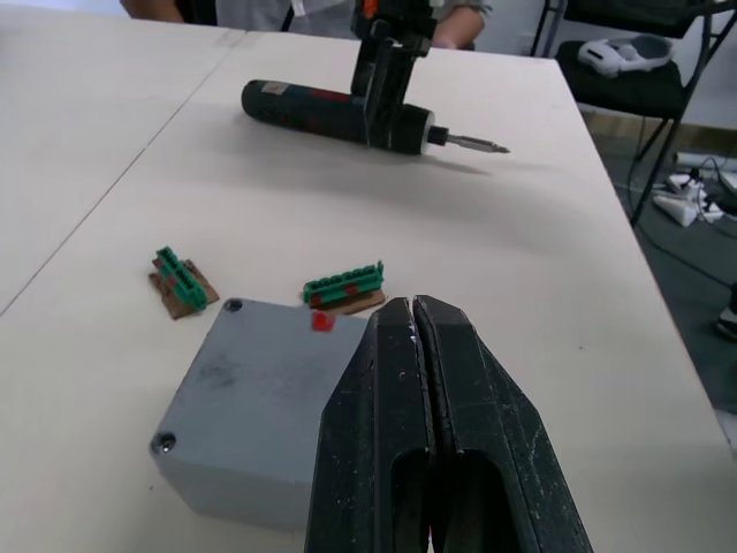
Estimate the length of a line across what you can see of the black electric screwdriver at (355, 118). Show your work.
Actual size ~ 22.4 cm
Opposite edges: (242, 96), (505, 148)
Apparent size = sqrt((505 - 242)**2 + (148 - 96)**2) = 268 px
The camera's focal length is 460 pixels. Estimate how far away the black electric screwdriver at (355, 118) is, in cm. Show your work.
Depth = focal length * actual size / apparent size = 460 * 22.4 / 268 = 38.4 cm
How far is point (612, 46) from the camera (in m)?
1.351
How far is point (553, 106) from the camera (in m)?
0.455
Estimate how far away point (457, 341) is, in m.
0.073
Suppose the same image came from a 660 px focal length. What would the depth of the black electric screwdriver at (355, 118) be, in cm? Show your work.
Depth = focal length * actual size / apparent size = 660 * 22.4 / 268 = 55.2 cm
